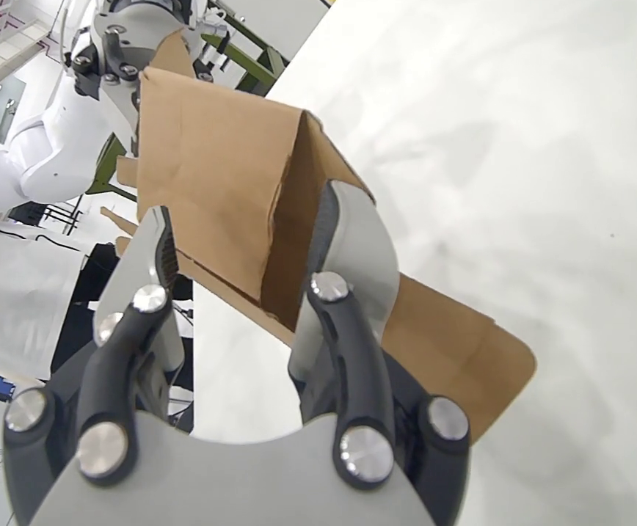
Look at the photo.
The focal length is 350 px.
Which is nearer in depth, the point at <415, 122> or the point at <484, 418>?
point at <484, 418>

Give me the direct distance from the point at <83, 67> to the point at <125, 439>. (Unit: cm) Number only.
21.4

Is distance camera to the point at <560, 434> smaller than 40 cm?
yep

